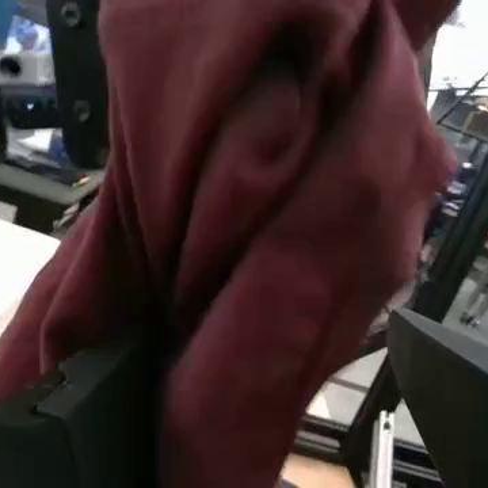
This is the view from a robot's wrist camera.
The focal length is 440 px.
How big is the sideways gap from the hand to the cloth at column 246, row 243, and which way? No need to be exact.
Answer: Left: 8 millimetres
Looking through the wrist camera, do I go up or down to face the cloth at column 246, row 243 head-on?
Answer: Up
